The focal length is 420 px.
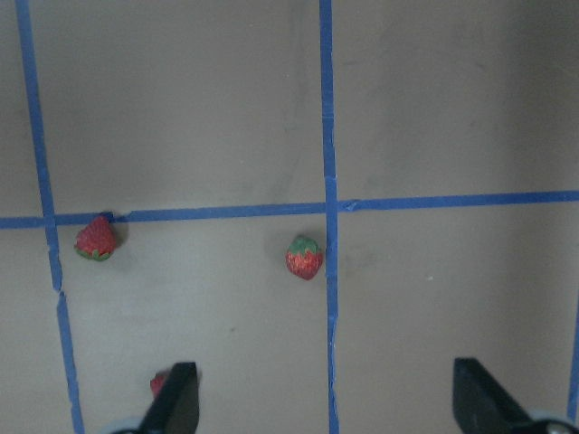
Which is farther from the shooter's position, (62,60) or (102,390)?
(102,390)

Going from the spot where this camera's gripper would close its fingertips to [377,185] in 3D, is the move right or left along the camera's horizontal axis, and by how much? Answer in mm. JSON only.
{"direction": "right", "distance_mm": 63}

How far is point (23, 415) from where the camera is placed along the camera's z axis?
39.2cm

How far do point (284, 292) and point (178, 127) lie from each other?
0.558 feet

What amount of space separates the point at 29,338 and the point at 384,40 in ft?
1.323

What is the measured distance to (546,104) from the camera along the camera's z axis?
355 millimetres

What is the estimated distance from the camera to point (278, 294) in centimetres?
37.9

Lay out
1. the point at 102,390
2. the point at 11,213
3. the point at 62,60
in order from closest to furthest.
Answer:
the point at 62,60, the point at 11,213, the point at 102,390

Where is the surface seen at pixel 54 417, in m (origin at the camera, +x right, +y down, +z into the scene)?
(-0.222, 0.187, 0.393)

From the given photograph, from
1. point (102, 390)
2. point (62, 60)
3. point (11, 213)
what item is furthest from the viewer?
point (102, 390)

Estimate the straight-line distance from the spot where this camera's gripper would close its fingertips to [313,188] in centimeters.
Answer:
21.8

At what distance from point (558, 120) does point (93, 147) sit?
15.50 inches

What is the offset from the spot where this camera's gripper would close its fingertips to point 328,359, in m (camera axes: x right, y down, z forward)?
(0.023, 0.074, 0.232)

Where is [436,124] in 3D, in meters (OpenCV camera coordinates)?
(0.123, -0.080, 0.355)

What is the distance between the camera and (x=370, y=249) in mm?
374

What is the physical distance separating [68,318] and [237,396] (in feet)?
0.556

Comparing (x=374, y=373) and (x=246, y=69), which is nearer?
(x=246, y=69)

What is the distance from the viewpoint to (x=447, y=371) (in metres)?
0.399

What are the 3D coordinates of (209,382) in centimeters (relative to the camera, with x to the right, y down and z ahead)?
(-7.6, 15.3, 39.2)

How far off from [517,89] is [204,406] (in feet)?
1.303

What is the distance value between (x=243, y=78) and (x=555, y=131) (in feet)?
0.884

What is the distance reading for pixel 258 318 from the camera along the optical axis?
38.3cm

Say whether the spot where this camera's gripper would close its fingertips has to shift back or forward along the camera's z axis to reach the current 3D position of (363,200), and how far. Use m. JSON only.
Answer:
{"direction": "forward", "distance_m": 0.205}

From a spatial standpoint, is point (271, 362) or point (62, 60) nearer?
point (62, 60)

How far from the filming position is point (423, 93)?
350 mm

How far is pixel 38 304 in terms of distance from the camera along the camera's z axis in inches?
14.66

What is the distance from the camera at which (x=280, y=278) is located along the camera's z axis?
37.6 centimetres
